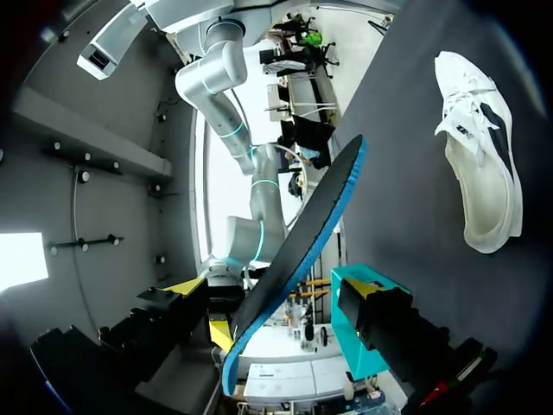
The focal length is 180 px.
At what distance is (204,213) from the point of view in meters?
3.237

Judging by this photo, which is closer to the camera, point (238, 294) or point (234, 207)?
point (238, 294)

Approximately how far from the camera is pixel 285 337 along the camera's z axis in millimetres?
3153

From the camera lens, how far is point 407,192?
1.200 feet

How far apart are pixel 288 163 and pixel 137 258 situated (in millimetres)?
3037

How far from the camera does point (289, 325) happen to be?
3.118m

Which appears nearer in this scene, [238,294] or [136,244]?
[238,294]

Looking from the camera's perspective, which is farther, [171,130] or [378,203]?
[171,130]

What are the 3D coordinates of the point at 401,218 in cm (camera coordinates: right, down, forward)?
(33.7, 1.7, 40.3)

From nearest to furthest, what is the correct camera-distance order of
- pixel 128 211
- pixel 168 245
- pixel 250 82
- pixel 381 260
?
pixel 381 260 → pixel 128 211 → pixel 168 245 → pixel 250 82

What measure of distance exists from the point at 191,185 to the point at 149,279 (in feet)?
6.038

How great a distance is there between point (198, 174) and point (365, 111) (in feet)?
10.079

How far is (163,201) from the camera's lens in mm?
3023

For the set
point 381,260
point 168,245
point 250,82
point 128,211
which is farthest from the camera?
point 250,82

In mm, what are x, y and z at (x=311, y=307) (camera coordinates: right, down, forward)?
(635, 1662, 2831)

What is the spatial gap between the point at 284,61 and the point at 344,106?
3.589 ft

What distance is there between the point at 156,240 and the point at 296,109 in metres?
3.548

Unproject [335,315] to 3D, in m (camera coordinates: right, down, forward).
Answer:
(0.274, 0.466, 0.698)

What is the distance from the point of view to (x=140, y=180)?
2441mm

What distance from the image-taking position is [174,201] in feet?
9.953

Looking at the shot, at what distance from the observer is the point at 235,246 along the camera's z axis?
38.5 cm

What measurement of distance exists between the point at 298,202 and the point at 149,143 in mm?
2984

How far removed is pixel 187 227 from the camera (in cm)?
304.2
